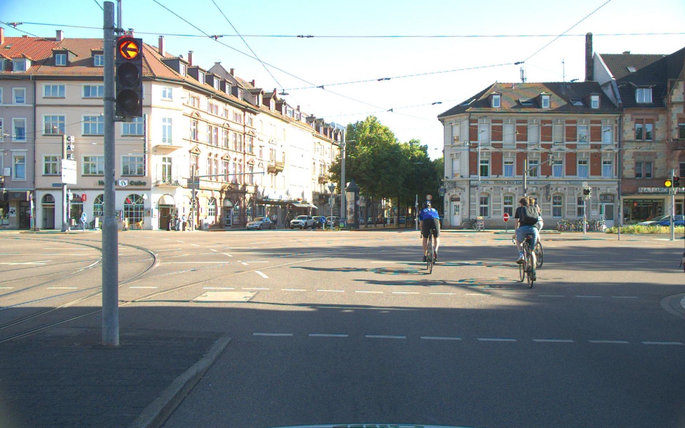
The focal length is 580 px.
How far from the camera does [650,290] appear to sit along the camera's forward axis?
11.6m

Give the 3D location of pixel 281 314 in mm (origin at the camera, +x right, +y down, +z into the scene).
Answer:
(-953, 1416, 8227)

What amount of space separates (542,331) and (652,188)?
55.8m

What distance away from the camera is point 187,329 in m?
7.13

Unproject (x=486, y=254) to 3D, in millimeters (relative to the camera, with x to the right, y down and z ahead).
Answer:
(4726, 1449, 19731)

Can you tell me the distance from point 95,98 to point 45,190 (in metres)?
9.97

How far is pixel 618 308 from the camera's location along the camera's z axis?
30.9 feet

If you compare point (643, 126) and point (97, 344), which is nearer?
point (97, 344)

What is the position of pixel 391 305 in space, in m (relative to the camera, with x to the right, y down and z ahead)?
(0.69, 1.46, 9.28)

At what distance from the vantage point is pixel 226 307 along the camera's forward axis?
8.49m

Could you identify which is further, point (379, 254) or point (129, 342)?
point (379, 254)

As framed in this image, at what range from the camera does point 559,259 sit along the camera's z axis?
1814 cm

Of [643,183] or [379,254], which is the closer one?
[379,254]

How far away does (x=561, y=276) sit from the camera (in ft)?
45.4

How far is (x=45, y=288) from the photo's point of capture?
10.6m

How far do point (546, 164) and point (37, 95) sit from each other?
51.1 meters

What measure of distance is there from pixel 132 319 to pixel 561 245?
20.9 m

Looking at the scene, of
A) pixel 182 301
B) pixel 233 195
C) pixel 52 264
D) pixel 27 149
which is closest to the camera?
pixel 182 301

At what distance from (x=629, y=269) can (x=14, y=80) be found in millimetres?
59196

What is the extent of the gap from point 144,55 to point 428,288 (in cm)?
714

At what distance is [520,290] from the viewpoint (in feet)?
37.3

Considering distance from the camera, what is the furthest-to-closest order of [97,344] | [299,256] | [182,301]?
1. [299,256]
2. [182,301]
3. [97,344]

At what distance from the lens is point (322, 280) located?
1218cm
